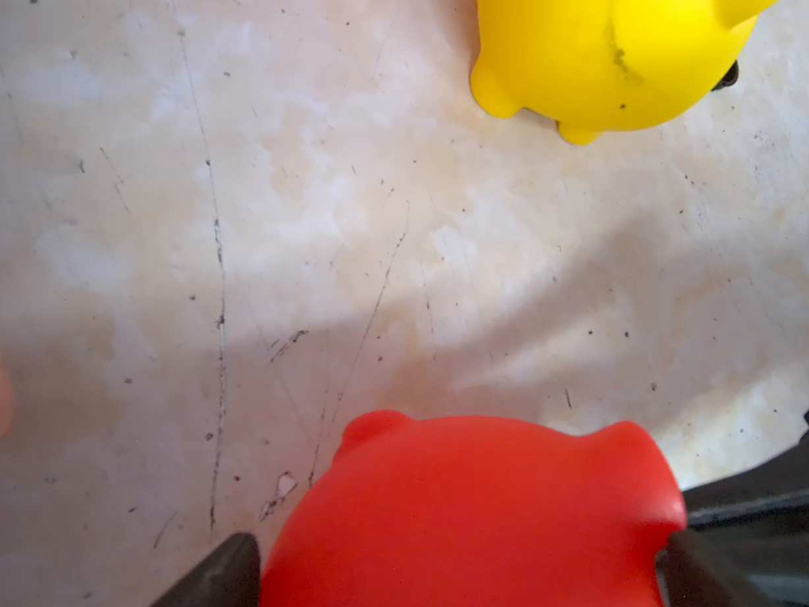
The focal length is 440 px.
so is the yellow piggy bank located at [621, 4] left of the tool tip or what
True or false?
False
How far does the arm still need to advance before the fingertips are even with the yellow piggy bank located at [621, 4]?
4.5 in
